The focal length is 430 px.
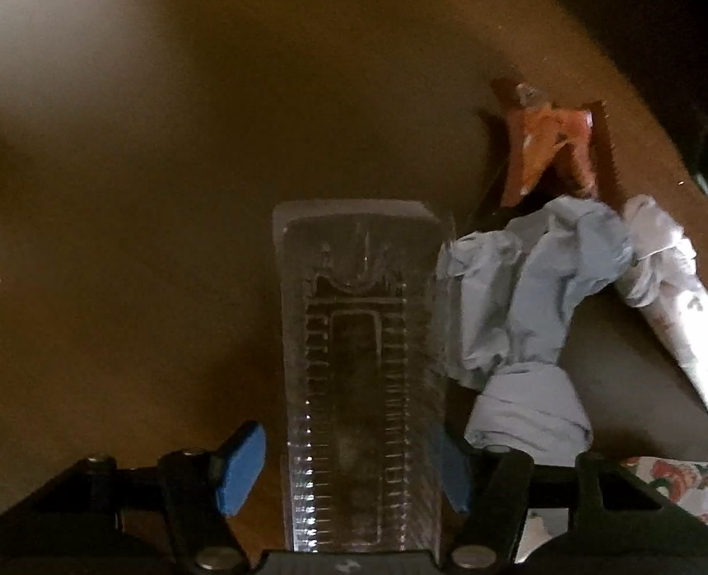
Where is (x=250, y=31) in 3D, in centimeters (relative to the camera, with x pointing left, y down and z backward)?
(4.9, -12.6, -18.0)

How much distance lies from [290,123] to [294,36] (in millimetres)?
48

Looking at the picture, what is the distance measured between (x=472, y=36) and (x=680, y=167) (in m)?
0.146

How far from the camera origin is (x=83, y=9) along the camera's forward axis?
17.4 cm

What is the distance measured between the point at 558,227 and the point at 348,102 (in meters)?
0.107

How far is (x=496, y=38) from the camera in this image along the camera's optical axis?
189 millimetres

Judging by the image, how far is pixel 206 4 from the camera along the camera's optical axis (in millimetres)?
178

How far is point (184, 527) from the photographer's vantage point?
0.205 ft

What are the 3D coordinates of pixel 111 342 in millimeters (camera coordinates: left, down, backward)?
(113, 24, -178)

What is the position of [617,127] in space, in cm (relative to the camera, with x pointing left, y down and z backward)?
(-14.4, -9.1, -19.4)

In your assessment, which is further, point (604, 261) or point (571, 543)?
point (604, 261)

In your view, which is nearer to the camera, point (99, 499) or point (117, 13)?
point (99, 499)

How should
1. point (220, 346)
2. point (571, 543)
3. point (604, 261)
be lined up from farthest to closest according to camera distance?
1. point (220, 346)
2. point (604, 261)
3. point (571, 543)

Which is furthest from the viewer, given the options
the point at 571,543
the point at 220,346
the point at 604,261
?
the point at 220,346

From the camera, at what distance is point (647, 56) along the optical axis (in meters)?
0.196

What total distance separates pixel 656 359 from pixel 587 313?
60 millimetres

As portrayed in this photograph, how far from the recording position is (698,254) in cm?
20.0

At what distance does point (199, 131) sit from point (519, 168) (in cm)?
14.4

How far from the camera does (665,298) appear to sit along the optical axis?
184 mm

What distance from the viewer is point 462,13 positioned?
0.615ft

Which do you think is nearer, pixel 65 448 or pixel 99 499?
pixel 99 499

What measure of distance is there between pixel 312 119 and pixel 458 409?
0.481 feet

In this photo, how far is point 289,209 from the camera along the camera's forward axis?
183mm
